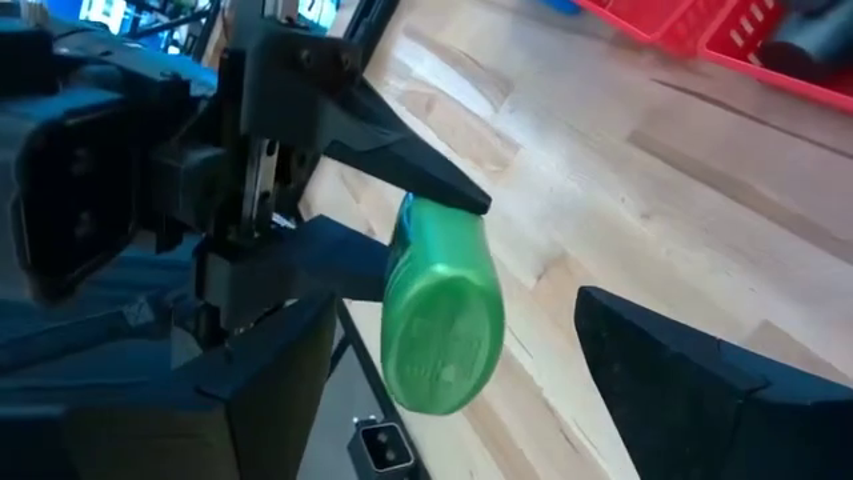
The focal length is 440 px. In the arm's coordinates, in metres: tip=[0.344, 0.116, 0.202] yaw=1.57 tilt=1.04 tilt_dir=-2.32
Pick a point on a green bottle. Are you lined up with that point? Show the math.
Green bottle: pixel (443, 307)
Where the gripper would land if lowered vertically: (466, 313)
Gap right in the image ≈ 0.000 m
Gap up in the image ≈ 0.001 m
Image right, in the arm's axes = (cos(yaw), sin(yaw)) = (cos(1.57), sin(1.57)) = (0.001, 1.000)
Image up, in the arm's axes = (-sin(yaw), cos(yaw)) = (-1.000, 0.001)
Move = gap right * image right + gap up * image up = 0.000 * (0.001, 1.000) + 0.001 * (-1.000, 0.001) = (-0.001, 0.000) m
Goal = tip + move = (0.344, 0.116) + (-0.001, 0.000) = (0.343, 0.116) m
Distance to move = sqrt((-0.001)^2 + 0.000^2) = 0.001 m
Lined up (within 0.02 m)? 0.001 < 0.02, so yes
